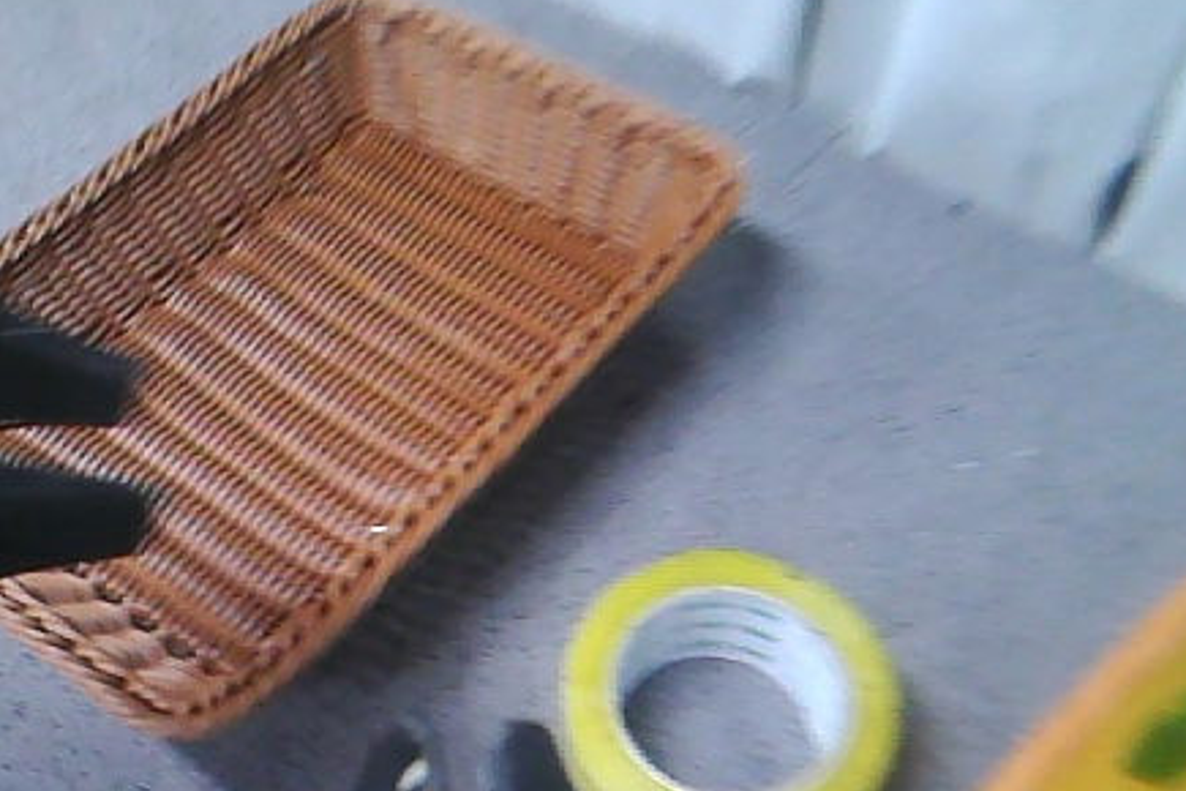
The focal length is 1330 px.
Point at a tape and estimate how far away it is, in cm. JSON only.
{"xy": [745, 609], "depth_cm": 48.9}
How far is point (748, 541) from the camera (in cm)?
53.9
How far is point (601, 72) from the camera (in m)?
0.704
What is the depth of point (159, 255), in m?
0.617
